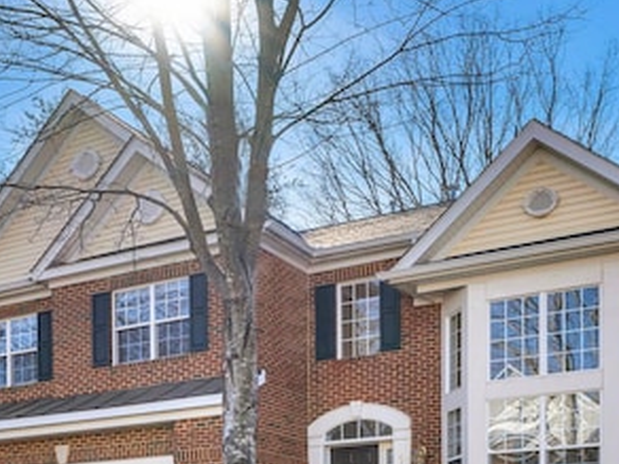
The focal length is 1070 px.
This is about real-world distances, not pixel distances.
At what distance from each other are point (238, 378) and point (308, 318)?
7788mm

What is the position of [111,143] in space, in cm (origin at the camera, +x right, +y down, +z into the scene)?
(-358, -160, 1944)

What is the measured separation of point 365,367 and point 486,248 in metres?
3.09

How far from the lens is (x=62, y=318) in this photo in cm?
1898

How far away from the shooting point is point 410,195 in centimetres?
3098

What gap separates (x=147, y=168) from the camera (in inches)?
739

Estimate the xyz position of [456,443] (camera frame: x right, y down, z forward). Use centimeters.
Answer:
(216, 311, 1547)

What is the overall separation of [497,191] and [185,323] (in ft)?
18.2

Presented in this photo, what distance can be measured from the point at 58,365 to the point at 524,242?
8697 mm

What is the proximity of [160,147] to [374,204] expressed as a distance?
69.1ft

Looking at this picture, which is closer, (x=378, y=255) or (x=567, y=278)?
(x=567, y=278)

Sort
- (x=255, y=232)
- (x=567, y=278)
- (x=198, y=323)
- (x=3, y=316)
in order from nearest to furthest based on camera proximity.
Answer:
(x=255, y=232) < (x=567, y=278) < (x=198, y=323) < (x=3, y=316)

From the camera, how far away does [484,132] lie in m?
30.6

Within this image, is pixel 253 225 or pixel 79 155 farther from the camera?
pixel 79 155

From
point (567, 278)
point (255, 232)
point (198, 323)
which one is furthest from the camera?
point (198, 323)

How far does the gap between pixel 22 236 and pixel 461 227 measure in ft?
29.5

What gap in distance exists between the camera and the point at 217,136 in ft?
34.9

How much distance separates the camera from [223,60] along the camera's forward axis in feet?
34.8

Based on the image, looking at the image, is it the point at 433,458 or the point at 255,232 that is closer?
the point at 255,232

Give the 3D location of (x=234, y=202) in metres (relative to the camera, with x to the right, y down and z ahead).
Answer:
(-0.74, -0.29, 10.49)

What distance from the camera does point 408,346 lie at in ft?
54.8

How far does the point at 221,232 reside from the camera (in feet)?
34.1

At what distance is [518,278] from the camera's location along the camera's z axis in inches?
590
